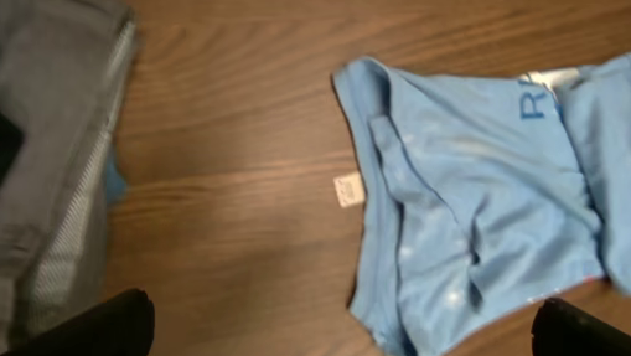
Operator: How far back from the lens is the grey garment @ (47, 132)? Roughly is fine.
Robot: about 0.25 metres
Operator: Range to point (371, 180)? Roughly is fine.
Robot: about 0.35 metres
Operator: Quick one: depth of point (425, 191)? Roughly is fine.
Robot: about 0.36 metres
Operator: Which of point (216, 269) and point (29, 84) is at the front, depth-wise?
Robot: point (29, 84)
